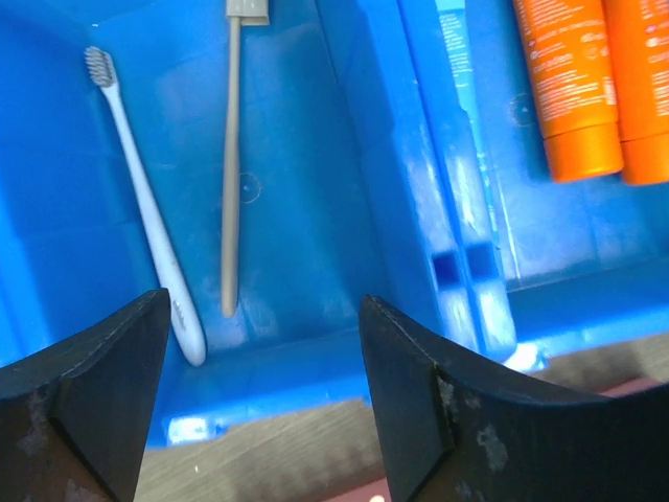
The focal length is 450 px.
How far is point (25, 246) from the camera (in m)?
0.158
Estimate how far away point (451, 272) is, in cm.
14.0
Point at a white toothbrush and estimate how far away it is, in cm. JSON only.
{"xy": [185, 321], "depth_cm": 25.7}
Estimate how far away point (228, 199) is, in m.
0.246
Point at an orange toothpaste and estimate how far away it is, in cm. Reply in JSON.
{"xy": [561, 23], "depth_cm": 20.4}
